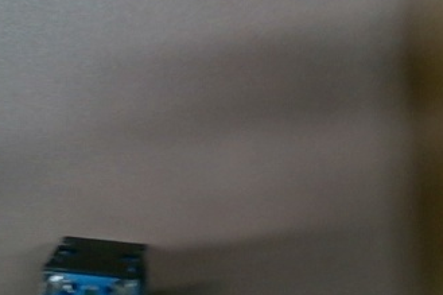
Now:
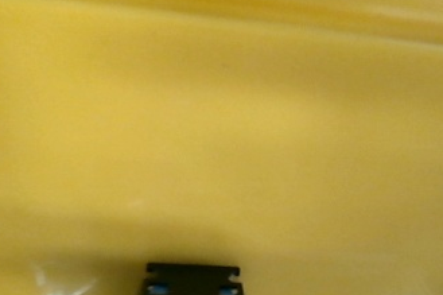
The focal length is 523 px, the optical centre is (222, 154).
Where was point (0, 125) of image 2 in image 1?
out of view
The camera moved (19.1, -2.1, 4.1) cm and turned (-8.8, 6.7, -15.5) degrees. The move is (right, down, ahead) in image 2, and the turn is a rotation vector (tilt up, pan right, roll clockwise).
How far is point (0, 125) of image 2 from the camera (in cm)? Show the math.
In image 1: out of view, so can't triangulate
Estimated depth ≈ 15.8 cm
